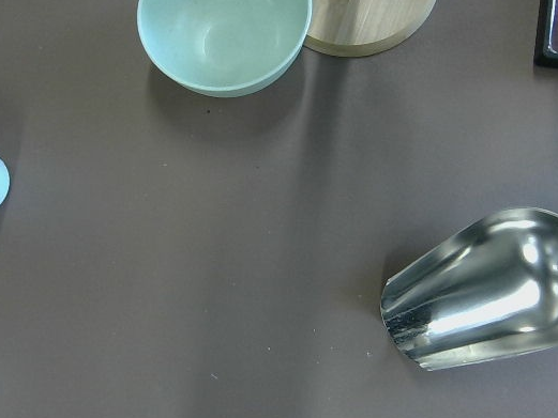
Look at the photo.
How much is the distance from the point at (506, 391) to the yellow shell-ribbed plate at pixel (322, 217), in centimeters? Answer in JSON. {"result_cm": null}
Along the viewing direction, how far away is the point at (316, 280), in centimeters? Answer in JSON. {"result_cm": 39}
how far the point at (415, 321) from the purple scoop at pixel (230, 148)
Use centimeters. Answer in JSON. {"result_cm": null}
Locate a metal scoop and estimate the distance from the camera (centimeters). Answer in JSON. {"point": [493, 289], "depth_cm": 35}
